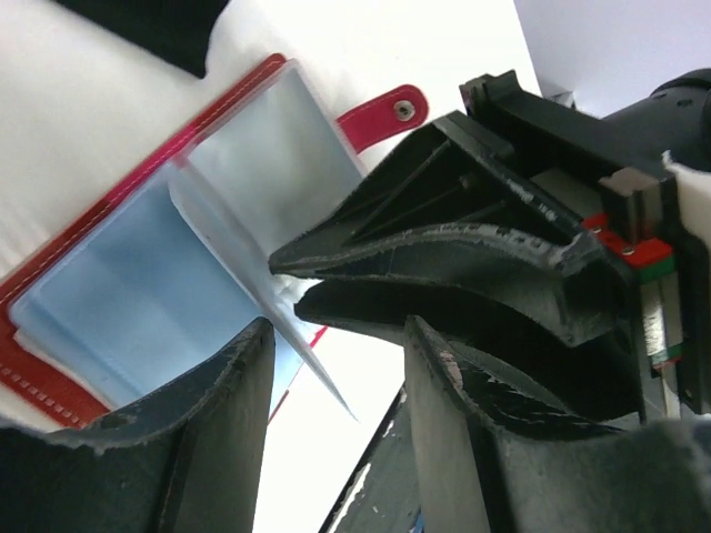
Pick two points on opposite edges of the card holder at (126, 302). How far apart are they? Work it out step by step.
True size ≈ 19.3 cm
Edge pixels: (51, 415), (423, 99)
Size in pixels = sqrt((423 - 51)^2 + (415 - 99)^2) = 488 px
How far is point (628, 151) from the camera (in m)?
0.098
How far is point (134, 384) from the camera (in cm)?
14.8
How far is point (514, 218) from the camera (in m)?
0.115
